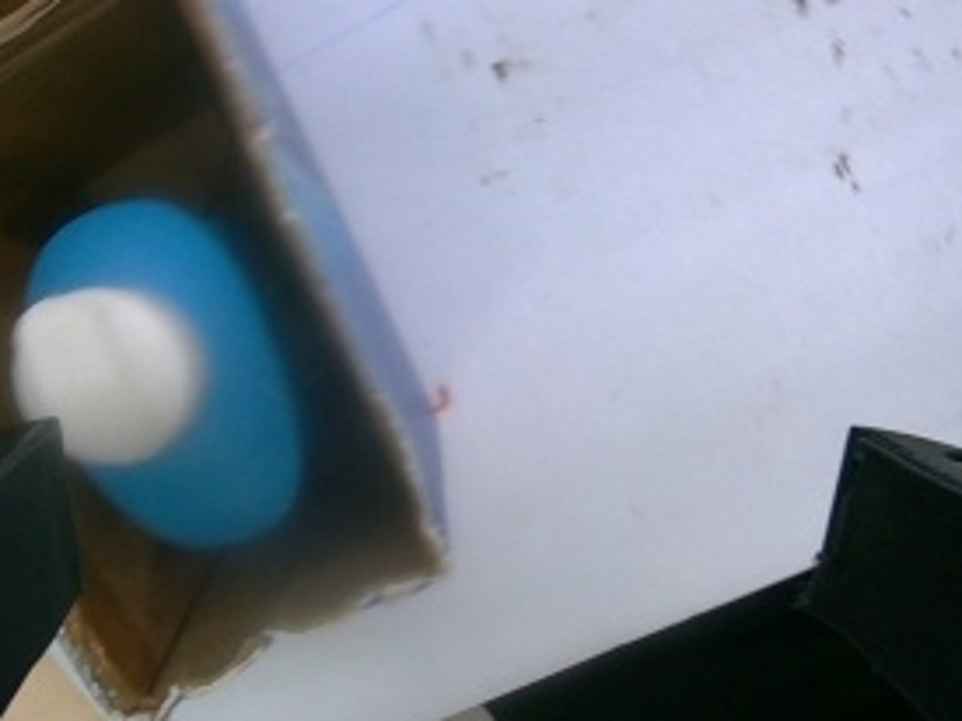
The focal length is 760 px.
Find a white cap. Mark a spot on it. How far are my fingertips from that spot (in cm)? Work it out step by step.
Where the fingertips would meet: pixel (436, 470), depth: about 11.4 cm
White cap: pixel (106, 372), depth: about 13.4 cm
Forward = object depth - fingertip depth = 13.4 - 11.4 = 2.0 cm
Right of the fingertips: about -5.6 cm
Down from the fingertips: about -1.6 cm
Total distance = sqrt(forward^2 + right^2 + down^2) = sqrt(2.0^2 + (-5.6)^2 + (-1.6)^2) = 6.2 cm
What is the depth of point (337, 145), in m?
0.31
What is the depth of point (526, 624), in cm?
35.8
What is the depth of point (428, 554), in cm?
17.8
